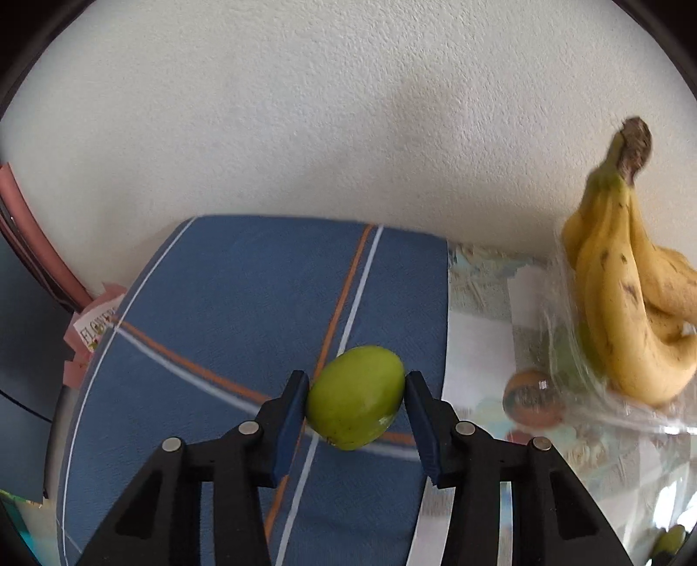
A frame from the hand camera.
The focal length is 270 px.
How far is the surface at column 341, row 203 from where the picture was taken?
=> 21.5 cm
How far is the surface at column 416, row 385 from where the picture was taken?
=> 10.3 cm
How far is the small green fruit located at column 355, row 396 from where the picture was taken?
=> 10.0 cm
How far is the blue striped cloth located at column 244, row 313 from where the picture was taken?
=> 17.7 cm
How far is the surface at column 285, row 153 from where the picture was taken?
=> 18.4 cm
